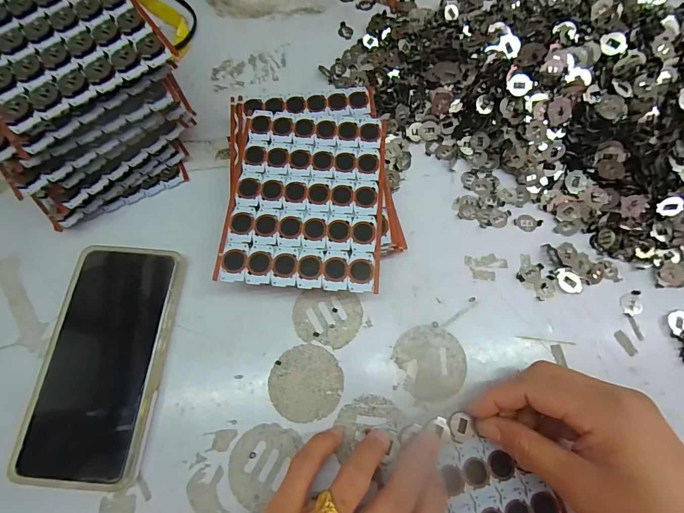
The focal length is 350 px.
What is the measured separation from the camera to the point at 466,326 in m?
0.278

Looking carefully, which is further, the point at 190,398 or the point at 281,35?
the point at 281,35

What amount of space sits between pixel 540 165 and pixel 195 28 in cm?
38.3

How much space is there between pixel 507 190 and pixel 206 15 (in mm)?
372

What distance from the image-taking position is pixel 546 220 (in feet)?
1.012

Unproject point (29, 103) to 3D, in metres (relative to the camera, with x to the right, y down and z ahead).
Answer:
(-0.200, -0.098, 0.226)

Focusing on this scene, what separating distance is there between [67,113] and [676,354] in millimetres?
468

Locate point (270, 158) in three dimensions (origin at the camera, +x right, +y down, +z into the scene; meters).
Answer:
(-0.058, -0.080, 0.287)

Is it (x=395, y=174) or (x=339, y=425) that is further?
(x=395, y=174)

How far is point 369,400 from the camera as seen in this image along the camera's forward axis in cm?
26.0

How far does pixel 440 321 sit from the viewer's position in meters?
0.278

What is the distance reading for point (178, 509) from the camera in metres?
0.236

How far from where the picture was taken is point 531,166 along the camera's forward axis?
31.3 cm

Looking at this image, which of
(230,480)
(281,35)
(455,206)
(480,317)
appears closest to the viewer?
(230,480)

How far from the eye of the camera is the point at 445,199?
317mm

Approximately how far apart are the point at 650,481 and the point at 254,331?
24.6 cm

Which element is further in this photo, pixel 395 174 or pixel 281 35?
pixel 281 35

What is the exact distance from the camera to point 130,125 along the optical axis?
10.39 inches

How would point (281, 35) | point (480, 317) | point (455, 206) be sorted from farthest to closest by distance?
point (281, 35)
point (455, 206)
point (480, 317)

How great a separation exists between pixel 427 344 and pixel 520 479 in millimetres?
106

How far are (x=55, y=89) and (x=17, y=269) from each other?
0.515 ft

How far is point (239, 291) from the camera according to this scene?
0.936 ft

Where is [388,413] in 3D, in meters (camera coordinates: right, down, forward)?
(0.034, 0.114, 0.257)
